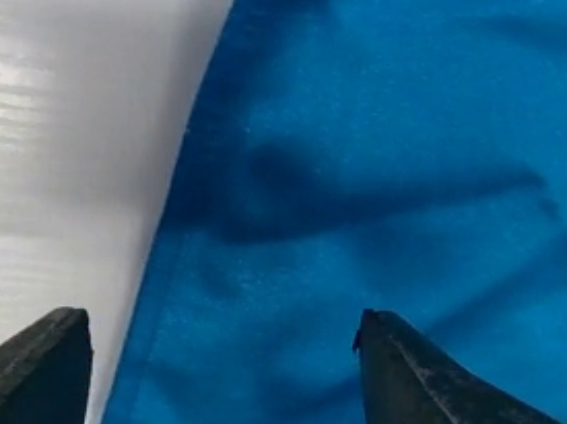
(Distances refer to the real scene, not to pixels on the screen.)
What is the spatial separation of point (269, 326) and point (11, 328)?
58mm

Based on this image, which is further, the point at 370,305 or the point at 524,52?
the point at 370,305

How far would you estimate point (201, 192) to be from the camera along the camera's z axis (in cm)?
16.6

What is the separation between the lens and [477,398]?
0.327 feet

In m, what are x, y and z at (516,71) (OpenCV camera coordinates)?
(0.045, -0.027, 0.159)

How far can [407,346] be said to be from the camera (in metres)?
0.121

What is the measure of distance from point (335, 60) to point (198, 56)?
26 millimetres

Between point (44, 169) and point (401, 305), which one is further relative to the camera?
point (401, 305)

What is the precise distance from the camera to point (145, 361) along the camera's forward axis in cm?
18.6

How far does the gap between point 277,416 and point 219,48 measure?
0.093 meters

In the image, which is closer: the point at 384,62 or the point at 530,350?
the point at 384,62

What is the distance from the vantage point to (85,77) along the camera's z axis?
0.152 meters

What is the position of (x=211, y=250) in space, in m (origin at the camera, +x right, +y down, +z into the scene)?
(-0.016, 0.008, 0.173)

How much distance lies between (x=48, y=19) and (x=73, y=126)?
21mm

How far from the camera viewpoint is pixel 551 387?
20.0cm

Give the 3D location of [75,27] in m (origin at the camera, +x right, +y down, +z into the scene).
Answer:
(-0.038, -0.034, 0.148)

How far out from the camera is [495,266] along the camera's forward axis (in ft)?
0.593

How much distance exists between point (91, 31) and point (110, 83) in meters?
0.010

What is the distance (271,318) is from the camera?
0.183 meters

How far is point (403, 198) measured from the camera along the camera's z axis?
0.559ft

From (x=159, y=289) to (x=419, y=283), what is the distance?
58mm
